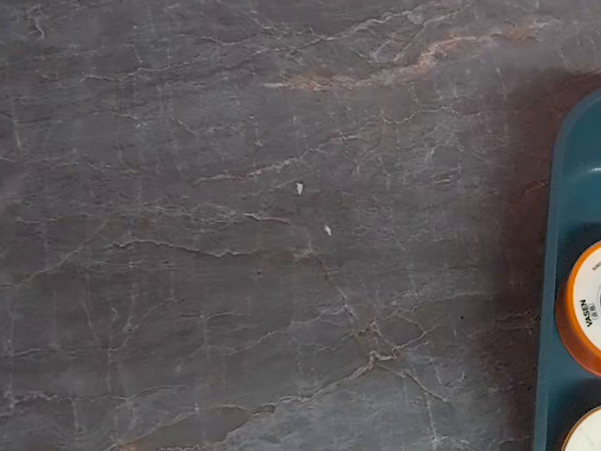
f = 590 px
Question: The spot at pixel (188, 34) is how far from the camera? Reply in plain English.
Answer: From the viewpoint of this photo, the spot at pixel (188, 34) is 40.9cm away.

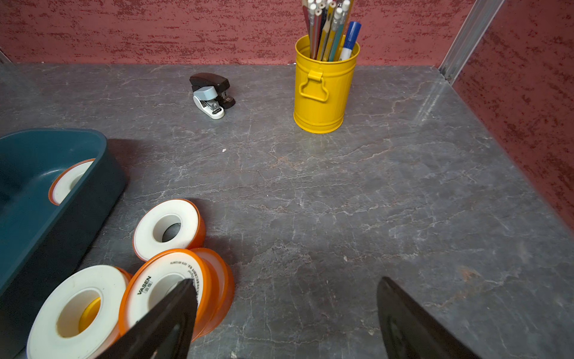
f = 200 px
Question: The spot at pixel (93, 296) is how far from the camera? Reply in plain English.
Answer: From the viewpoint of this photo, the spot at pixel (93, 296) is 17.7cm away.

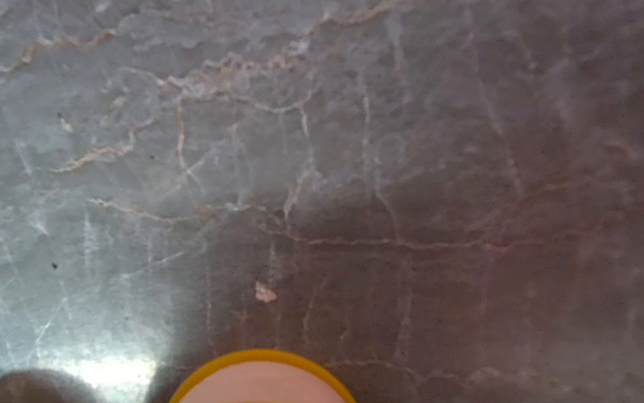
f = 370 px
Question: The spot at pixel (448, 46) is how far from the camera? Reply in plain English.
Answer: From the viewpoint of this photo, the spot at pixel (448, 46) is 9.6cm away.

